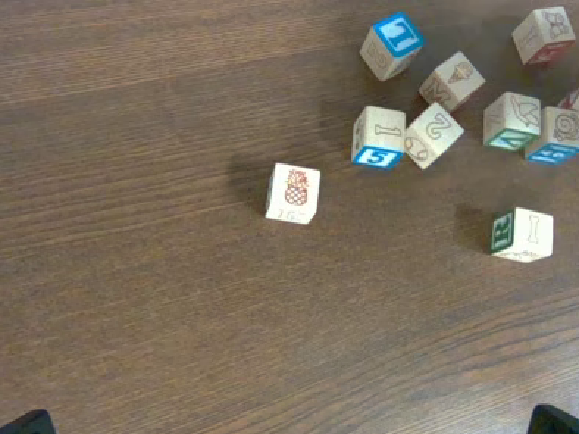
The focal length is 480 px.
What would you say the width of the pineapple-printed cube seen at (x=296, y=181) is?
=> 3.2 centimeters
